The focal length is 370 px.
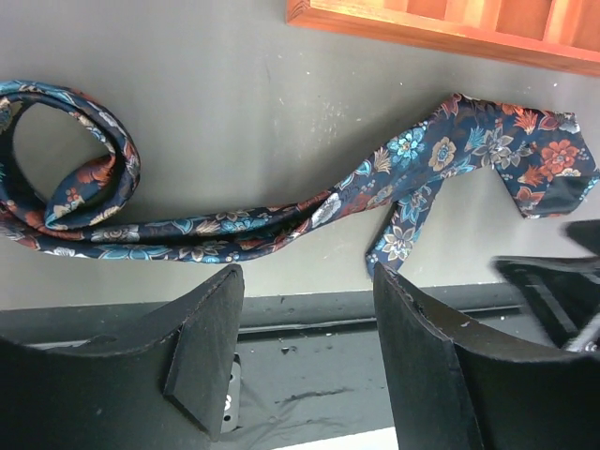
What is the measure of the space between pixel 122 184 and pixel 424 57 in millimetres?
233

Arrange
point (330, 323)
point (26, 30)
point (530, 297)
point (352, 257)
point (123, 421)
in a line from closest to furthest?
point (123, 421) → point (26, 30) → point (530, 297) → point (352, 257) → point (330, 323)

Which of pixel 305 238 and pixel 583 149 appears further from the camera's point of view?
pixel 583 149

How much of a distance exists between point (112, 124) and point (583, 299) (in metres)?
0.285

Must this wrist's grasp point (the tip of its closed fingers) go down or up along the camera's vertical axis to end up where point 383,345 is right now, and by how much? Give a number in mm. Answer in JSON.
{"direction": "down", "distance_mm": 23}

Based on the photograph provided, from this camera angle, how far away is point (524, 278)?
0.812 feet

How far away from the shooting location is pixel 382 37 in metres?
0.254

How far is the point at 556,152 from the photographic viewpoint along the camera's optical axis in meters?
0.323

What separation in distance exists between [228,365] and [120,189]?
13.4 cm

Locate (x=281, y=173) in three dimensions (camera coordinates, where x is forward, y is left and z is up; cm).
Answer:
(26.9, 1.7, 3.8)

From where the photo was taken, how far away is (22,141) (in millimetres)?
213

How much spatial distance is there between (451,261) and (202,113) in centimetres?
25.6

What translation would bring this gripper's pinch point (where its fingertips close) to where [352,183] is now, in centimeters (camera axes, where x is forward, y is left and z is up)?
(9.4, -3.1, 4.7)

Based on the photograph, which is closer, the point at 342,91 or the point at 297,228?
the point at 297,228

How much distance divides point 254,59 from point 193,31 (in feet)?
0.133

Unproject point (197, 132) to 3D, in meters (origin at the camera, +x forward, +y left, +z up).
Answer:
(0.242, 0.071, 0.062)

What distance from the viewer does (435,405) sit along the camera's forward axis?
7.6 centimetres

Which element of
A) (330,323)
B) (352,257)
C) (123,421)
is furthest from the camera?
(330,323)

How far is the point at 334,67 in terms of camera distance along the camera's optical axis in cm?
25.9

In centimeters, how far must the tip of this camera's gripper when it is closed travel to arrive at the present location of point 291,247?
14.0

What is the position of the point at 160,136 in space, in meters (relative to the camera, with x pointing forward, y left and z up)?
(0.236, 0.093, 0.058)

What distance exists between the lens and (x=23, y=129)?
21.2 centimetres

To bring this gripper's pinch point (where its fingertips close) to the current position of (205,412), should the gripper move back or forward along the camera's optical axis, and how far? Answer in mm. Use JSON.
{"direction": "back", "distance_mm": 51}

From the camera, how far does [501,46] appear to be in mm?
248

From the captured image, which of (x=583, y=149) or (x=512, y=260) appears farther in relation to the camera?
(x=583, y=149)

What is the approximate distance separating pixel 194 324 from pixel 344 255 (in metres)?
0.226

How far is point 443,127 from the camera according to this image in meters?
0.264
